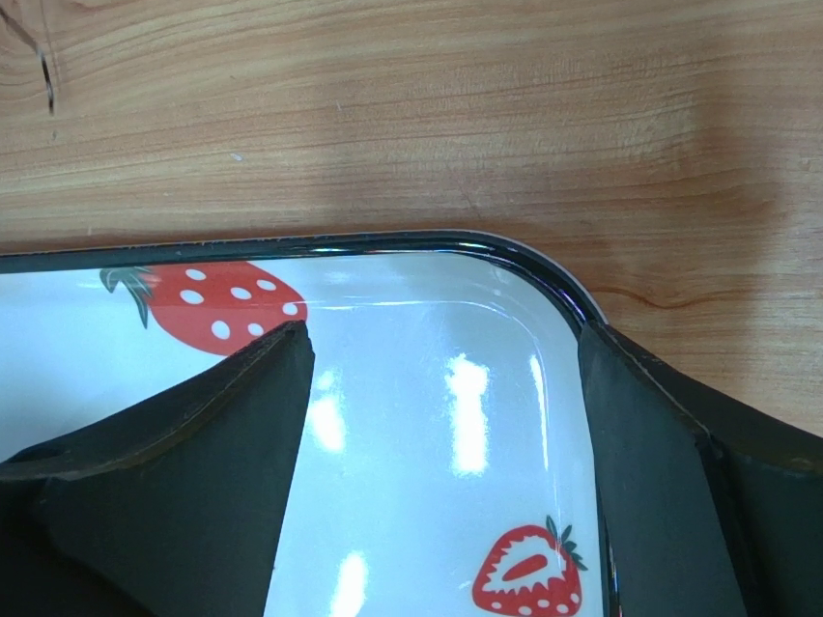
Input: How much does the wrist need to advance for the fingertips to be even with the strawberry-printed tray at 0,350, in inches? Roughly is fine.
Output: 2 inches.
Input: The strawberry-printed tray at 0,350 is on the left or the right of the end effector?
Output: Left.
